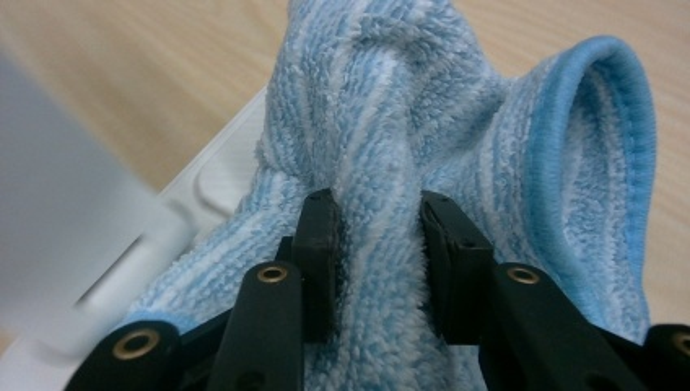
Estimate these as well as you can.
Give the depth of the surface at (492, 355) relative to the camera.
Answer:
Roughly 6.2 centimetres from the viewpoint.
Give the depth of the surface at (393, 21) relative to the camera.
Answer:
Roughly 8.4 centimetres from the viewpoint.
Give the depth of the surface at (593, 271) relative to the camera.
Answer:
Roughly 9.6 centimetres from the viewpoint.
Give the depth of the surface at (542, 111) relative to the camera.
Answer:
Roughly 7.9 centimetres from the viewpoint.
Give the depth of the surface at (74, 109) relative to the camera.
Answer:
Roughly 16.5 centimetres from the viewpoint.
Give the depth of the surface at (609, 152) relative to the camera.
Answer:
Roughly 9.5 centimetres from the viewpoint.
